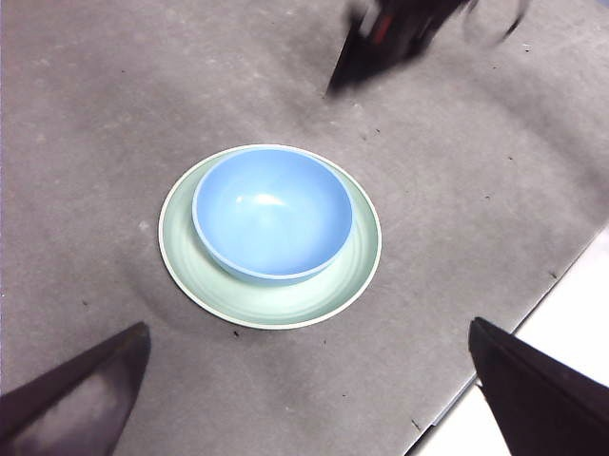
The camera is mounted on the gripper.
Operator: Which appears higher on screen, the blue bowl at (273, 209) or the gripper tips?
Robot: The blue bowl at (273, 209)
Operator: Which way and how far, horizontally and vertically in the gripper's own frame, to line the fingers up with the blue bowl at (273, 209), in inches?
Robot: 1.5 in left, 2.3 in down
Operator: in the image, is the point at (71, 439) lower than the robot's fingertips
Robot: Yes
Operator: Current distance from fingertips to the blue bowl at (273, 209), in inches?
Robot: About 11.9 in
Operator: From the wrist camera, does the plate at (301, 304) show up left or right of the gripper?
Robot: Left
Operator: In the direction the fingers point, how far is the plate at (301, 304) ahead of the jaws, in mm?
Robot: About 219 mm
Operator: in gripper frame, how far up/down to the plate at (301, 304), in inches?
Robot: 4.7 in down
